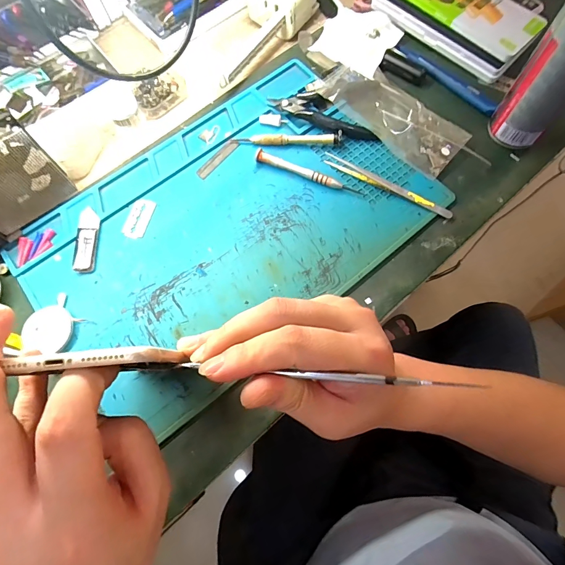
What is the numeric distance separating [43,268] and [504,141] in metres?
0.472

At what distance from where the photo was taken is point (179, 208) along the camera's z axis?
13.66 inches

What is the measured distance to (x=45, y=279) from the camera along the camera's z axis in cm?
32.5

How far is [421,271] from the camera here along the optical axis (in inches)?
12.57

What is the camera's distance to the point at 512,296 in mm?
1356

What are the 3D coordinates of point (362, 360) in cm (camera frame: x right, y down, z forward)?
(3.9, 3.8, 16.6)

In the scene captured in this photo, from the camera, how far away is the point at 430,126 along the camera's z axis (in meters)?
0.363

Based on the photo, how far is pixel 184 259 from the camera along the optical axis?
328mm

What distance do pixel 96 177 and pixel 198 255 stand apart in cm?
15.0

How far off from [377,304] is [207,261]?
16.2 cm

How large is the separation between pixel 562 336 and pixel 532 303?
0.357m

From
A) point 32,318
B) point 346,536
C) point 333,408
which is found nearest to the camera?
point 333,408

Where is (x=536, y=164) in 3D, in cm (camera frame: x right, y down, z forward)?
(25.4, -11.8, 34.5)

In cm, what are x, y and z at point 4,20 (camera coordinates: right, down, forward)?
(-34.6, -32.6, 43.0)

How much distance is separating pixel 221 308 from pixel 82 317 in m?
0.125

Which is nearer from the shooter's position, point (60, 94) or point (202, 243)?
point (202, 243)

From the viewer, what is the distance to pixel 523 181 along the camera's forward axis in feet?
1.127

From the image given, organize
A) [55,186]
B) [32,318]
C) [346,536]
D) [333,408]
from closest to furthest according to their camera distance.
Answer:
[333,408] < [32,318] < [55,186] < [346,536]

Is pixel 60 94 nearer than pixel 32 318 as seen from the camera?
No

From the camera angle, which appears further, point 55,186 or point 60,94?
point 60,94

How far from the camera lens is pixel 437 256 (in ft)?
1.056

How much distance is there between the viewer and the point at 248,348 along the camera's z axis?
0.165m

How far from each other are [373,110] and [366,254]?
164 millimetres
